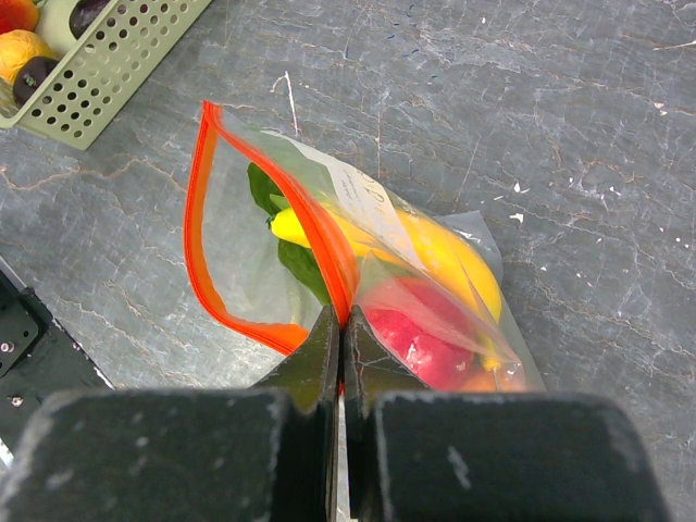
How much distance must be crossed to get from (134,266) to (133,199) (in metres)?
0.068

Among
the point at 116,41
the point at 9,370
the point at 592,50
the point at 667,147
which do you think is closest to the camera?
the point at 667,147

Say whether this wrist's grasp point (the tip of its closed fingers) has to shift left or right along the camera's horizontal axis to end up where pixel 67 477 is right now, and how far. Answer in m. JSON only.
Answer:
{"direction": "left", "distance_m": 0.018}

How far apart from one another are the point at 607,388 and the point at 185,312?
356mm

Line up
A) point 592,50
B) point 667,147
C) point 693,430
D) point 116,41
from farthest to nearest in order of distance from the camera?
point 116,41 → point 592,50 → point 667,147 → point 693,430

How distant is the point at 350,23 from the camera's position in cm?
40.2

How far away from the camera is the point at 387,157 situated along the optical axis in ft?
1.232

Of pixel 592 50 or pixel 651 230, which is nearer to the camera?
pixel 651 230

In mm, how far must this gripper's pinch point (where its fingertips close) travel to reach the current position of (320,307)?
216

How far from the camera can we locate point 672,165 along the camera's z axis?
33.1 cm

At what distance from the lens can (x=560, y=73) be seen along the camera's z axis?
0.358 m

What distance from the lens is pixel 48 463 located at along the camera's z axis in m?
0.031

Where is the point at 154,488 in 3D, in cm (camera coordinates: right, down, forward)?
(-1.4, 1.6, 3.0)

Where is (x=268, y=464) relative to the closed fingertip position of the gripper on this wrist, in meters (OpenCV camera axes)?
(-0.004, -0.001, -0.116)

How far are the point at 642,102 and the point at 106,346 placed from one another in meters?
0.518

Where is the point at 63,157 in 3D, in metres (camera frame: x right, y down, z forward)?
(-0.299, -0.111, 0.443)

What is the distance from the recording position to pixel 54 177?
0.441 m

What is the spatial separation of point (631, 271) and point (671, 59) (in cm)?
17.9

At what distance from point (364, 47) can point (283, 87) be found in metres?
0.085

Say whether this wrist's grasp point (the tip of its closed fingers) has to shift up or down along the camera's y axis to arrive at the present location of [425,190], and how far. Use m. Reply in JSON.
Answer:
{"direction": "up", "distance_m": 0.078}

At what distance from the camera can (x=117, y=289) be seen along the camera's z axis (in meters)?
0.407

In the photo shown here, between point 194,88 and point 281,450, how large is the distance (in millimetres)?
457

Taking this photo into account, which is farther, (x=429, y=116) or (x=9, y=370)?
(x=9, y=370)

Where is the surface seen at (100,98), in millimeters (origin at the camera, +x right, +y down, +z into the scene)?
(-239, -158, 406)

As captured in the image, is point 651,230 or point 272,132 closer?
point 651,230

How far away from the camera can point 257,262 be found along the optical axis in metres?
0.384

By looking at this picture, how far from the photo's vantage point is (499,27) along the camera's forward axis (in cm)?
37.4
